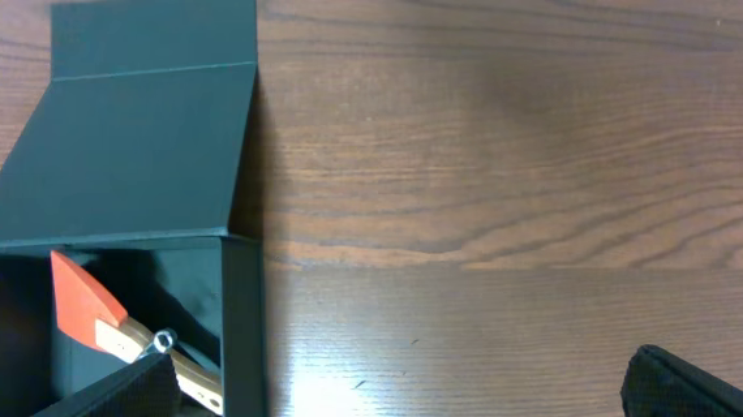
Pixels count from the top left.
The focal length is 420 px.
The distance from the fingertips to the lid at (x=119, y=173) is 31.9 cm.
